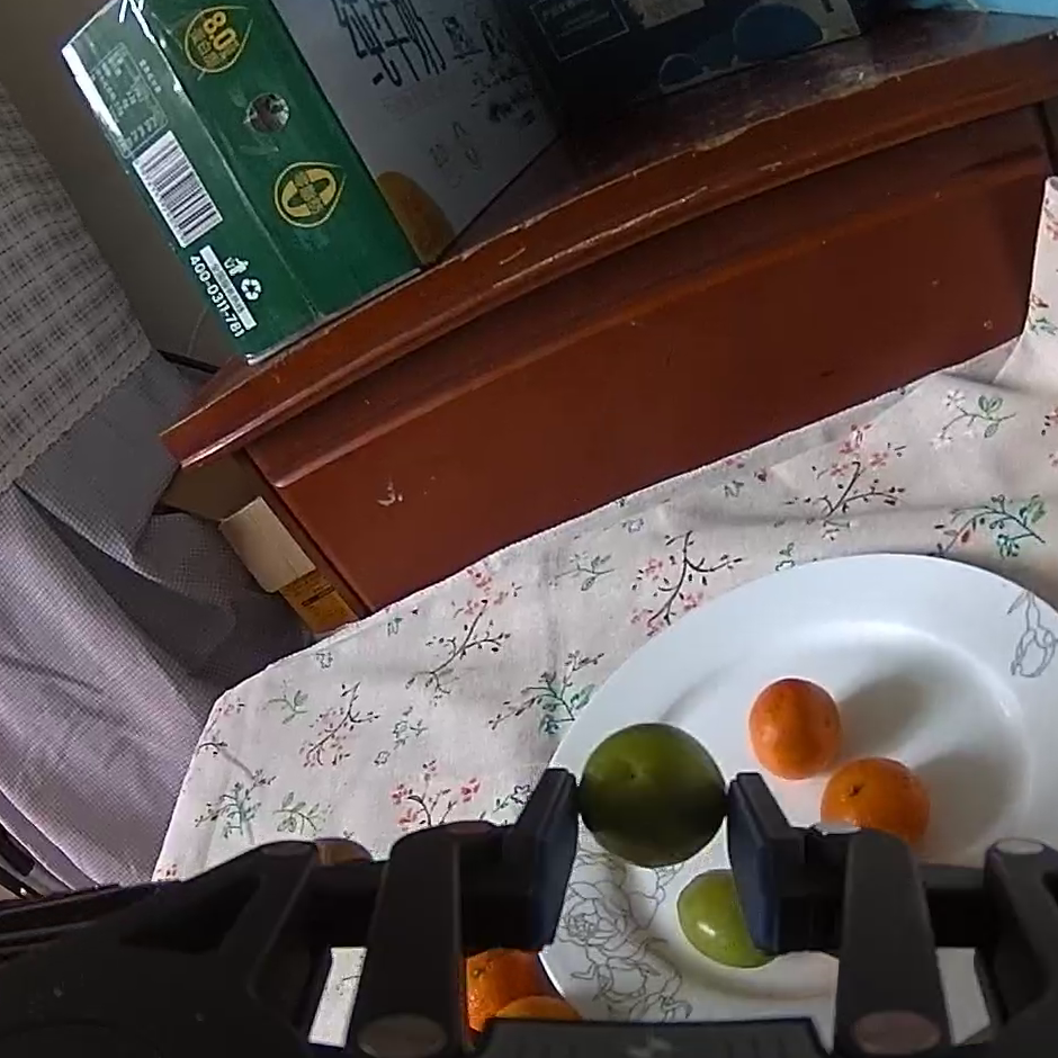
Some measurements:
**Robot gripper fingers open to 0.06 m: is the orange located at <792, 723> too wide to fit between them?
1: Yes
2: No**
2

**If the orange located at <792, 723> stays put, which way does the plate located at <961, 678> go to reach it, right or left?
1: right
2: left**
2

